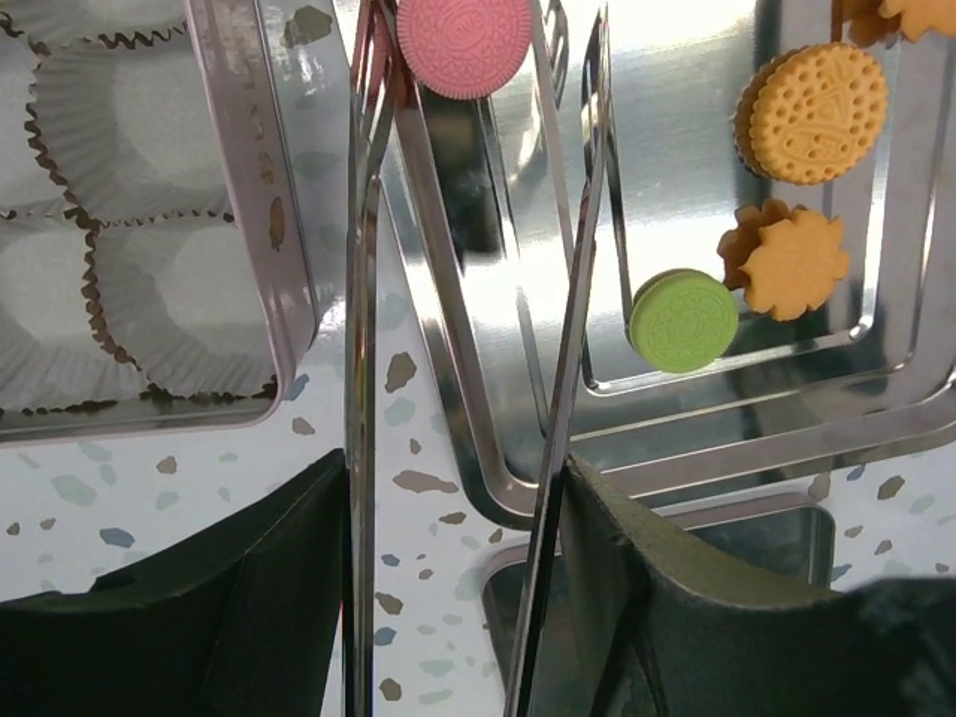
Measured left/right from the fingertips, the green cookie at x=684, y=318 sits 4 inches right.
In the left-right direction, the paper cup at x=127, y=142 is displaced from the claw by 5 inches left.
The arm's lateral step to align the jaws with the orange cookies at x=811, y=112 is 5 inches right.
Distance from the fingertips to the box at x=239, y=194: 4 inches.
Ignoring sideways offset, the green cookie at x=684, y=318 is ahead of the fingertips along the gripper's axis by 4 inches.
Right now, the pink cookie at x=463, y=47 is 5 inches from the gripper tips.
